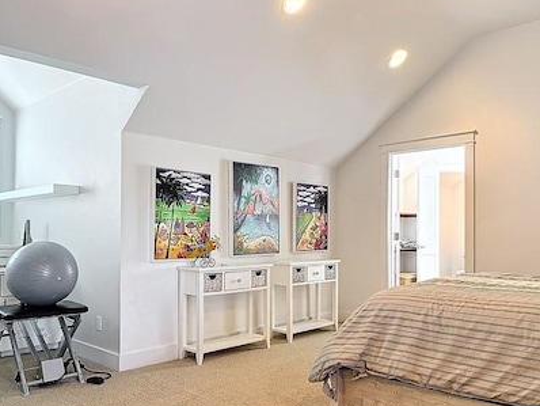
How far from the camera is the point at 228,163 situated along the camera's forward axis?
497 centimetres

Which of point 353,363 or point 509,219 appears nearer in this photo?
point 353,363

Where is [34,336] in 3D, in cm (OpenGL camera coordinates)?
(-229, -129, -472)

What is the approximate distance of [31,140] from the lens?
16.7 feet

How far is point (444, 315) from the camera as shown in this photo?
2427 millimetres

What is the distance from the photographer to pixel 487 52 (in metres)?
5.11

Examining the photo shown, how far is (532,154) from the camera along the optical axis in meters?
4.83

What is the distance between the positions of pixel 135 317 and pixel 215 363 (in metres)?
0.79

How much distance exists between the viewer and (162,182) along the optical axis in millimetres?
4336

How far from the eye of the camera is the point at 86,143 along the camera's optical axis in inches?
175

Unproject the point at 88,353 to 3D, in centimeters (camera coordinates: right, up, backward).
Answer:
(-159, -132, -429)

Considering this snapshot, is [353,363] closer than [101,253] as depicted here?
Yes

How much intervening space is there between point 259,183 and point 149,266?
5.18 ft

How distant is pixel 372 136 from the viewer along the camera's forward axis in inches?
236

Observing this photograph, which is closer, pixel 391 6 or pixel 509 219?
pixel 391 6

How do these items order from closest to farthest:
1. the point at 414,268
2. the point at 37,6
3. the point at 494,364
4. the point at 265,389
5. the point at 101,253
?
the point at 494,364 → the point at 37,6 → the point at 265,389 → the point at 101,253 → the point at 414,268

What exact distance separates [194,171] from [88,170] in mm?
939

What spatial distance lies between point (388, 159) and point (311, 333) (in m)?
2.13

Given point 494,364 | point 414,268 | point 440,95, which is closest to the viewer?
point 494,364

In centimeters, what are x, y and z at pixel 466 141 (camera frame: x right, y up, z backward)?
(195, 60, -523)

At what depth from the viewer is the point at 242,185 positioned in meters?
5.07

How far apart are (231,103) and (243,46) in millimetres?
665

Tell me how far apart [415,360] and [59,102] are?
13.1ft
